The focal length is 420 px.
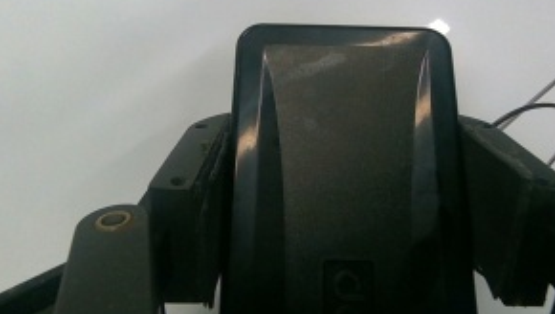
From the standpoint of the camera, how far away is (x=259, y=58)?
0.091 meters

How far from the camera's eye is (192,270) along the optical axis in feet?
0.240

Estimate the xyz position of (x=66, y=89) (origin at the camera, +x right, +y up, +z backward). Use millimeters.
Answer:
(-67, 22, -133)

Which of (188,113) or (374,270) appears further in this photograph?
(188,113)

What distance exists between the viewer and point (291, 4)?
138mm

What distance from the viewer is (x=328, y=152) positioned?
0.084 m

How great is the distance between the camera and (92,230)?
2.63 inches

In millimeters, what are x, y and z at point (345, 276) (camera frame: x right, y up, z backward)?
(13, -22, -77)

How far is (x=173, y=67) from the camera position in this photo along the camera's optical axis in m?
0.134

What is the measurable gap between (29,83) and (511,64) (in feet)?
0.505

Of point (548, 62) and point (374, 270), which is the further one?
point (548, 62)

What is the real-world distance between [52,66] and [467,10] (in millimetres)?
138

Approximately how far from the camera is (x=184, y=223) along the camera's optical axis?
0.232 feet

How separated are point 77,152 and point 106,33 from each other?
4.1 cm

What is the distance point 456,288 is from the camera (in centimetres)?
7.6

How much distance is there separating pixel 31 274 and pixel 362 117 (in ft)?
0.332

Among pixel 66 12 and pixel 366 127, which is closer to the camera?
pixel 366 127

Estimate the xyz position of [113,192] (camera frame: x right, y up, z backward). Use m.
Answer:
(-0.048, -0.010, -0.125)

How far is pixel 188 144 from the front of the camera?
0.276 feet

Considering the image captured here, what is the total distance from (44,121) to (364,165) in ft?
0.336
